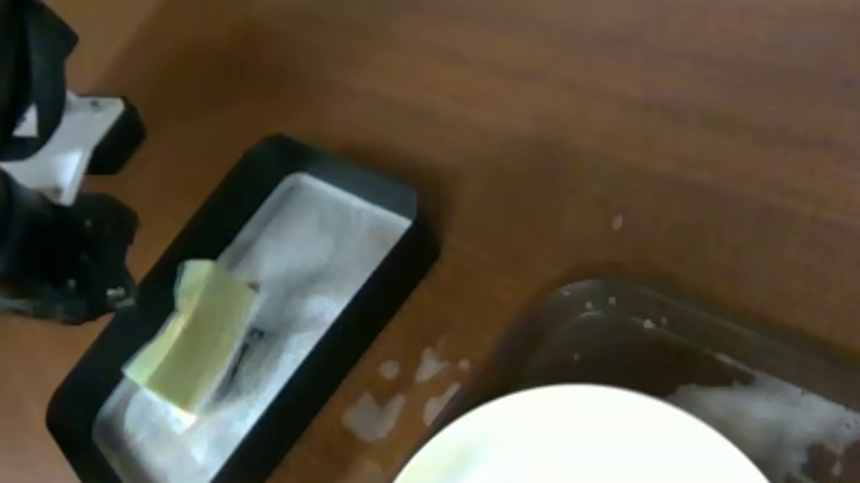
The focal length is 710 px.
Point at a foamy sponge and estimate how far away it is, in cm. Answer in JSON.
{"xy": [180, 366], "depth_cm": 41.2}
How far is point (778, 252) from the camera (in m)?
0.329
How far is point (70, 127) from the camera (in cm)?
37.1
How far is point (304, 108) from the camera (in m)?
0.599
